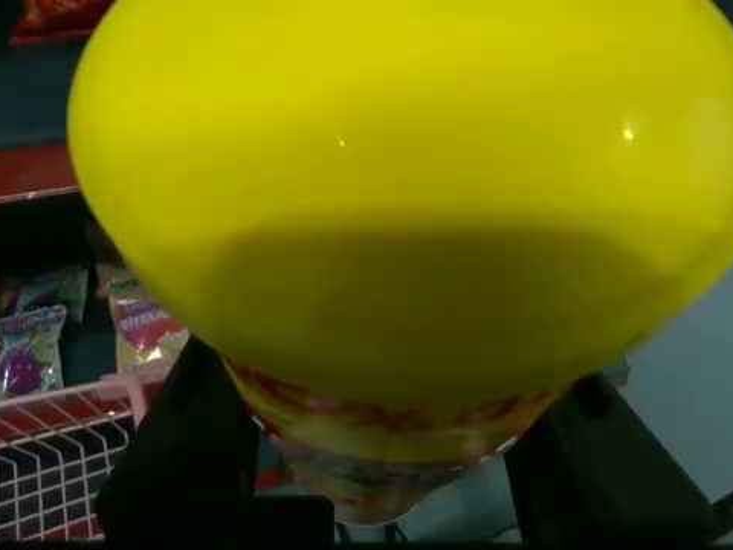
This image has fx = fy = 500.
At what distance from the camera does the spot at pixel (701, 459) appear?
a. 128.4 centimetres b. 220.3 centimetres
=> a
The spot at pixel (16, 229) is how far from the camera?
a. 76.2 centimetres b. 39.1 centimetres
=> a
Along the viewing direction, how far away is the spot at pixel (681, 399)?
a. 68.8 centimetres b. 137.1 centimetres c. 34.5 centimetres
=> b
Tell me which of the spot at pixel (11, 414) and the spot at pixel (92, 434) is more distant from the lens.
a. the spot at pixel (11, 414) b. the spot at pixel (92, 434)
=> b
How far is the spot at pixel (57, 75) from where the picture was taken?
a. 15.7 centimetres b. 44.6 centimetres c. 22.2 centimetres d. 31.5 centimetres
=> b
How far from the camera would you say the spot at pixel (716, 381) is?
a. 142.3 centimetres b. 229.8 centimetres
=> a
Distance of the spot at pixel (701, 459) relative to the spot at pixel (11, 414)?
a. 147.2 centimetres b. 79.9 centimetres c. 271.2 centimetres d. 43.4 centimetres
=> a
